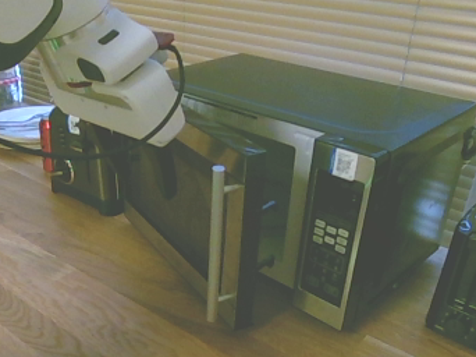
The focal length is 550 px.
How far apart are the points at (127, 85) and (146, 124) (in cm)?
4.6
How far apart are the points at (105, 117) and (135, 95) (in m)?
0.098
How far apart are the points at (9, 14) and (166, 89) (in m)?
0.155
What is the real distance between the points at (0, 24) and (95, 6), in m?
0.108
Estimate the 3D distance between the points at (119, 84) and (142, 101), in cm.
2.6
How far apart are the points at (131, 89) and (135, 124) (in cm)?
5.4
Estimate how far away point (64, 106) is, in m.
0.648
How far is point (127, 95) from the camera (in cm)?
50.1
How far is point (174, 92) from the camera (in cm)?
52.0
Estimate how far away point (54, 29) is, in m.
0.494
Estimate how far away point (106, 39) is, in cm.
49.9
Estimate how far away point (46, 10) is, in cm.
44.6
